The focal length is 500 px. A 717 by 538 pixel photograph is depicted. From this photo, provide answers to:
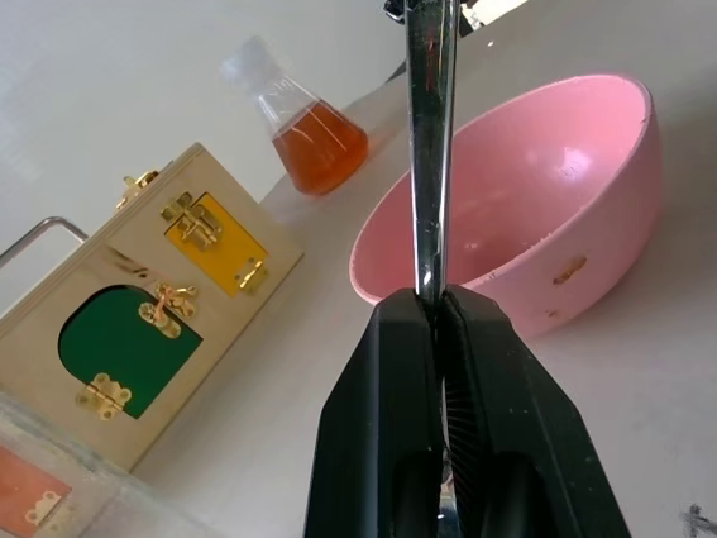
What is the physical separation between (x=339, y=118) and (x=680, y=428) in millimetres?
440

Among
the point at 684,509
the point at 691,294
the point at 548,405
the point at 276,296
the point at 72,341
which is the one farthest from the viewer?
the point at 276,296

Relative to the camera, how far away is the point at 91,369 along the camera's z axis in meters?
0.33

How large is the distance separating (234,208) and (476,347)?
0.35m

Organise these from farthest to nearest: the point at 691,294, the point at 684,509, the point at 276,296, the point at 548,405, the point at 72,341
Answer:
1. the point at 276,296
2. the point at 72,341
3. the point at 691,294
4. the point at 684,509
5. the point at 548,405

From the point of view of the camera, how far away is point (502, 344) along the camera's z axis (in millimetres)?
74

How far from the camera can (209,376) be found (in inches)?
14.99

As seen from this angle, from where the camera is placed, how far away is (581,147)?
0.737ft

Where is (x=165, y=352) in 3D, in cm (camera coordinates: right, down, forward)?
(-13.8, 6.0, 36.0)

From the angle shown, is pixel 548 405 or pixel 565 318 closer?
pixel 548 405

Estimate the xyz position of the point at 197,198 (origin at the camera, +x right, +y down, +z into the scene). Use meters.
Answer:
(-0.122, -0.054, 0.381)

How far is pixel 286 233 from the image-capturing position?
42.6cm

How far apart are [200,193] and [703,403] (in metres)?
0.34

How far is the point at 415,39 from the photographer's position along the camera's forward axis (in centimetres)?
9.4

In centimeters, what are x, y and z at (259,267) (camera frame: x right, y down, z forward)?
(-8.0, -0.1, 40.7)

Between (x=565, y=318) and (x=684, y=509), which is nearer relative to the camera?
(x=684, y=509)

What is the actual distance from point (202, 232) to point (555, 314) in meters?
0.29

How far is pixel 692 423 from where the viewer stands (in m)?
0.13

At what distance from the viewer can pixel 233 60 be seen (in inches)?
19.27

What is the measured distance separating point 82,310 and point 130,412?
0.250 feet

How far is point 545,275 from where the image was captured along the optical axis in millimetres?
153

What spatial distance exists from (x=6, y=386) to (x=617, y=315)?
334 millimetres

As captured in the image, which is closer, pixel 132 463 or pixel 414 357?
pixel 414 357
